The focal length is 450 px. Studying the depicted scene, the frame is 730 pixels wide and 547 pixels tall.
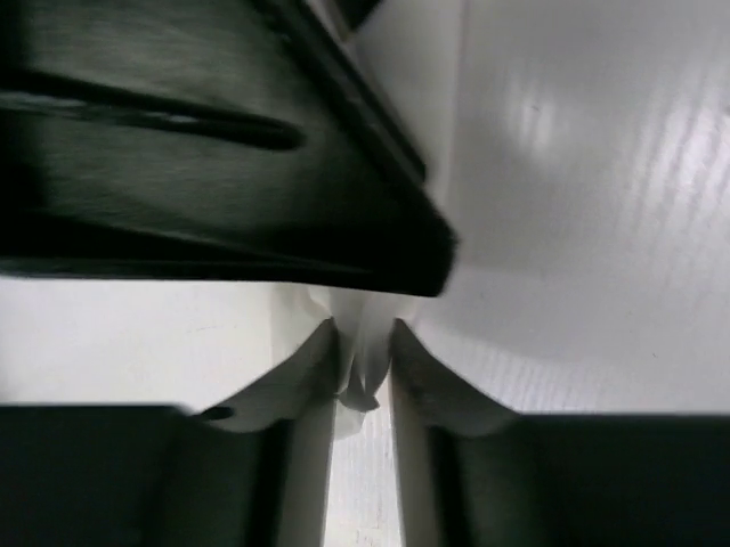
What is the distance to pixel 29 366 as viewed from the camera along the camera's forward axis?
1.012 ft

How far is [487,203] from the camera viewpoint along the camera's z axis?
0.487ft

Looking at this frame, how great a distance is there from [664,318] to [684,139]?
2.10 inches

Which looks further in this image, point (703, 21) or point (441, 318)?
point (441, 318)

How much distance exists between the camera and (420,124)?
149 millimetres

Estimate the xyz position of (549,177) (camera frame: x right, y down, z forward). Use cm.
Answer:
(5.6, -3.0, 13.8)

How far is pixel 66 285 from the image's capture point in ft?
0.87

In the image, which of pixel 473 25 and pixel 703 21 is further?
pixel 473 25

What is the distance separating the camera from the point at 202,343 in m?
0.23

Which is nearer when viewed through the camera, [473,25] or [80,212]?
[80,212]

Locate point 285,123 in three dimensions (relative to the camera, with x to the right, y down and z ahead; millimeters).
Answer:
(-15, -27, 80)

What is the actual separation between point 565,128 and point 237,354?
0.18 metres

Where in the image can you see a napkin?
(363, 382)

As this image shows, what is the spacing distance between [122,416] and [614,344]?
0.15m

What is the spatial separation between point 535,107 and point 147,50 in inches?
4.19

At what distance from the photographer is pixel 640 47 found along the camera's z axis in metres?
0.12

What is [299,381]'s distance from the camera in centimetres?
9.3

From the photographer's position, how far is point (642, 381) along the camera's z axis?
0.480ft
